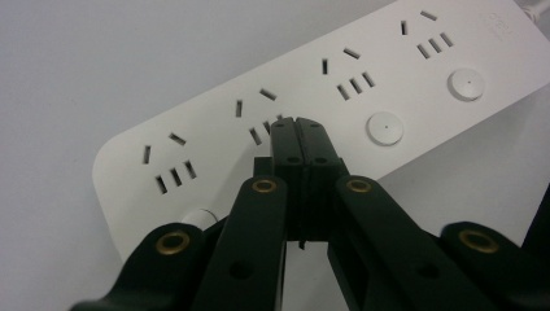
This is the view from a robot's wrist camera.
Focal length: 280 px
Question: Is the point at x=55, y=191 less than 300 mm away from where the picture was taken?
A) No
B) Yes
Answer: B) Yes

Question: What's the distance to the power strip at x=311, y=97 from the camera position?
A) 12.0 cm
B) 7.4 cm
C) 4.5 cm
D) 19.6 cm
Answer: A) 12.0 cm

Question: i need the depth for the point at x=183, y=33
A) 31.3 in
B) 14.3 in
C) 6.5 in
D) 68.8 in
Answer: C) 6.5 in

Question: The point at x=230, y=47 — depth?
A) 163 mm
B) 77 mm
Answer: A) 163 mm

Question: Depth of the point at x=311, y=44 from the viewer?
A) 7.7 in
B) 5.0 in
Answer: B) 5.0 in

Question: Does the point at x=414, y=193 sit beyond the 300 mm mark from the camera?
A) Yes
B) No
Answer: B) No

